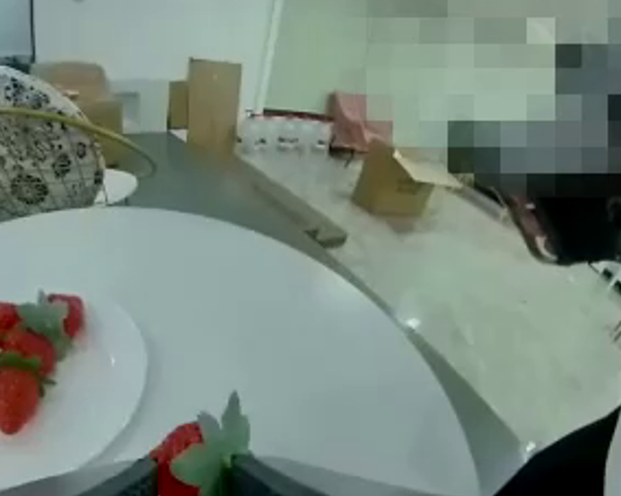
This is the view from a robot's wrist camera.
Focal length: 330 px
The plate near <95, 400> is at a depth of 164 mm.
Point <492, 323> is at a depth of 2621 mm.
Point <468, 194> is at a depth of 5612 mm.
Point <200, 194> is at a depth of 2221 mm.
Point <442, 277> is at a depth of 2907 mm.
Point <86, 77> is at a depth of 1889 mm.
